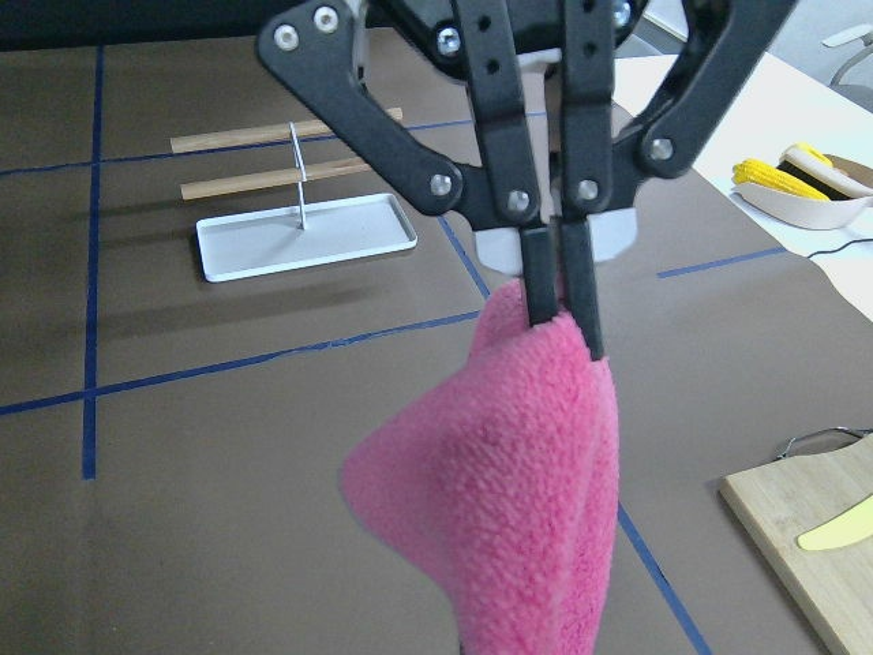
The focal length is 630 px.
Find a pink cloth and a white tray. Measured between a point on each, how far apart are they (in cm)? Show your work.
Pink cloth: pixel (486, 483), depth ≈ 14.9 cm
White tray: pixel (259, 242), depth ≈ 72.8 cm
Offset across the image ≈ 25.5 cm
Depth offset = 72.8 - 14.9 = 57.9 cm
Total distance = √(offset across the image² + depth offset²) = √(25.5² + 57.9²) = 63.3 cm
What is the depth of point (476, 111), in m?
0.149
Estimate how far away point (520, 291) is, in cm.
18.0
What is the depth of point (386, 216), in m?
0.781
